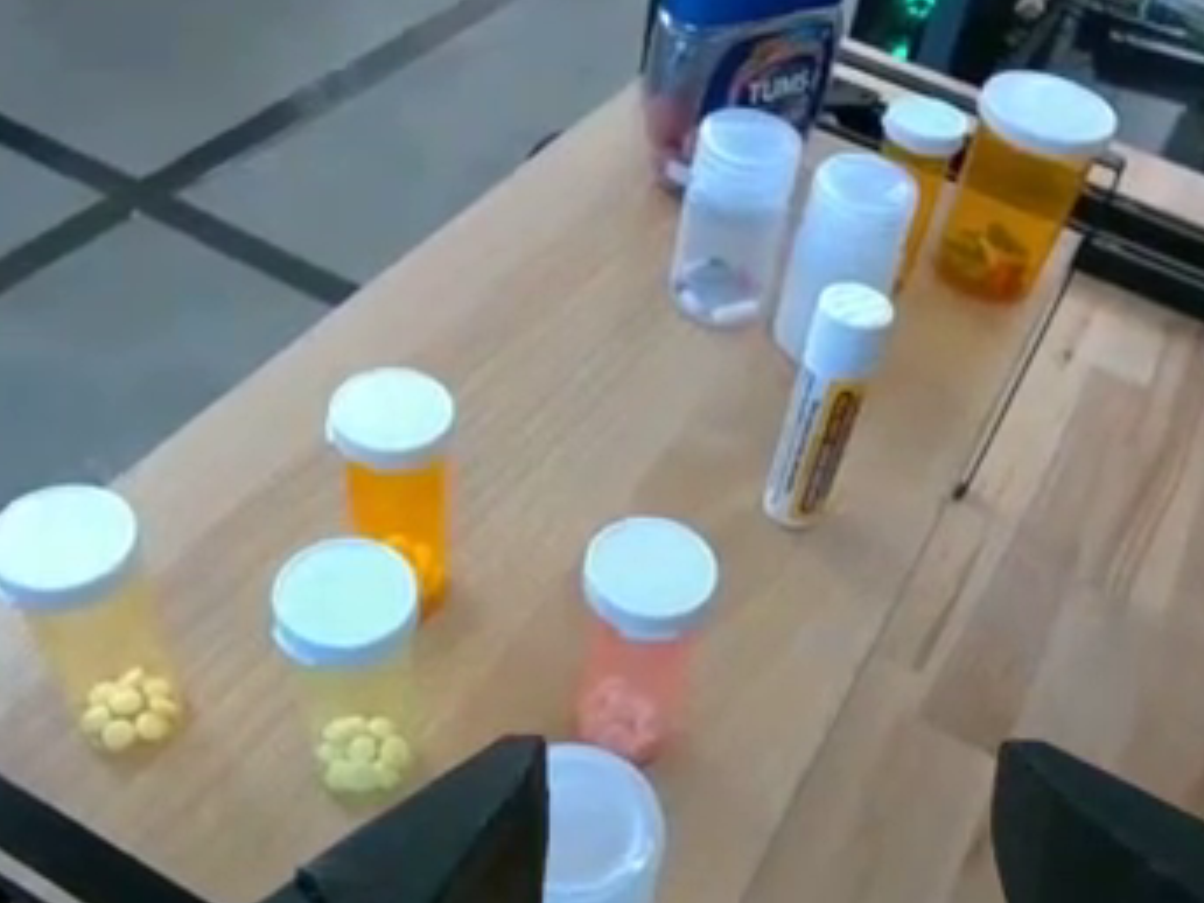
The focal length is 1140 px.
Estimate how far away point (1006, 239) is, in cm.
40.2
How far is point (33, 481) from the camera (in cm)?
157.4
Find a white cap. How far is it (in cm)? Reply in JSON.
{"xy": [64, 530], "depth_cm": 21.0}
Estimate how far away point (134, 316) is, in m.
1.83
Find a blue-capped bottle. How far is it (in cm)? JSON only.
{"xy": [747, 12], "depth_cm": 37.5}
